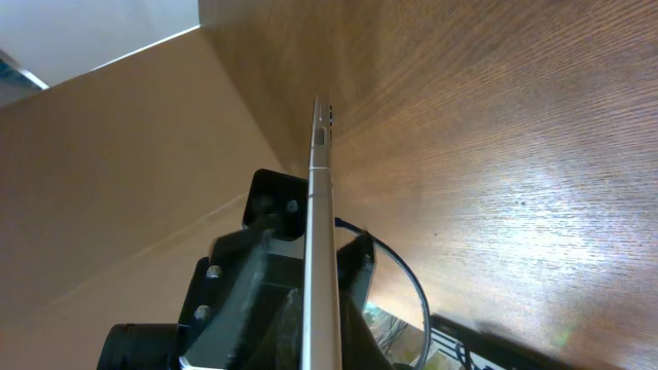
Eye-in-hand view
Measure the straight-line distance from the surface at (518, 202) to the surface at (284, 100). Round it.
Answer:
17 inches
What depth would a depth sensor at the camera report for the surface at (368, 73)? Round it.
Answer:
14 inches
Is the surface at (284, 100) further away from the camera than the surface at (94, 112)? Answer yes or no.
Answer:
No
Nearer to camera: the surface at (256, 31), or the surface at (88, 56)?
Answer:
The surface at (256, 31)
